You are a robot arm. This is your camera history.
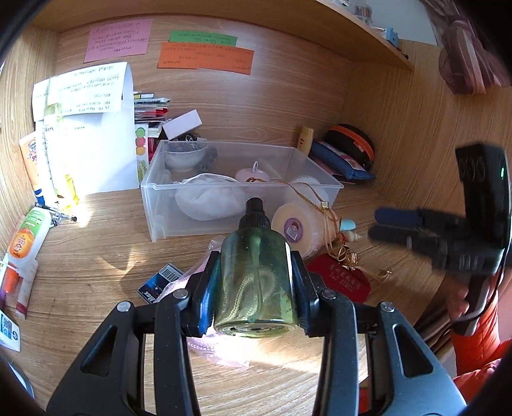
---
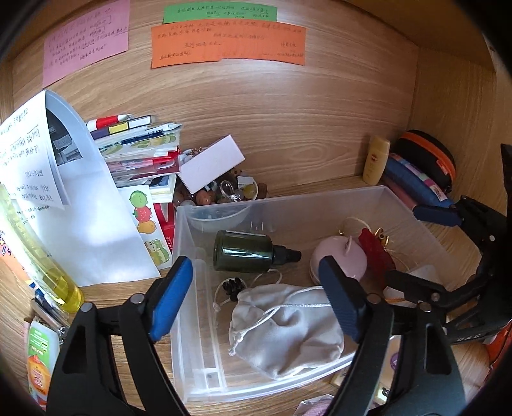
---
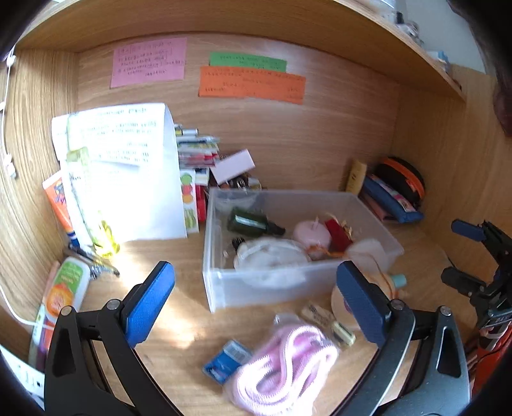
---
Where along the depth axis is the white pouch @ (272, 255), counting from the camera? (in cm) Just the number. 22.0
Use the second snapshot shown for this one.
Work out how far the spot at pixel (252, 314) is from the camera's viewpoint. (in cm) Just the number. 12.5
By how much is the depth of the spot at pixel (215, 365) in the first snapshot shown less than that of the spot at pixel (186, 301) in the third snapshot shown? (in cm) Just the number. 9.7
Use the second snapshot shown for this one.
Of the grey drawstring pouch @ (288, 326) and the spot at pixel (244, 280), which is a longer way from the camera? spot at pixel (244, 280)
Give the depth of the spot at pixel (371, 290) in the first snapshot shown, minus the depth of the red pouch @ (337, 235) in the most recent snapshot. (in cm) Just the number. -9.3
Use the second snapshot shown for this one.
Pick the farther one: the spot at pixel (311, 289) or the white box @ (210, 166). white box @ (210, 166)
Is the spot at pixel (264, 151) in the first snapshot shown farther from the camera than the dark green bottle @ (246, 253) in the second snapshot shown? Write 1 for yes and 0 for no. 1
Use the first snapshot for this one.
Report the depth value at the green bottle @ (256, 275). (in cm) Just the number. 8.5
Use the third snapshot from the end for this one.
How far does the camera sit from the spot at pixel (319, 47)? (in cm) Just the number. 38.2
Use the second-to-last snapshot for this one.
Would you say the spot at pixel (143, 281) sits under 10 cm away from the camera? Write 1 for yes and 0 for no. 0
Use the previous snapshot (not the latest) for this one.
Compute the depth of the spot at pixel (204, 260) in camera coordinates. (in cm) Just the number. 21.0
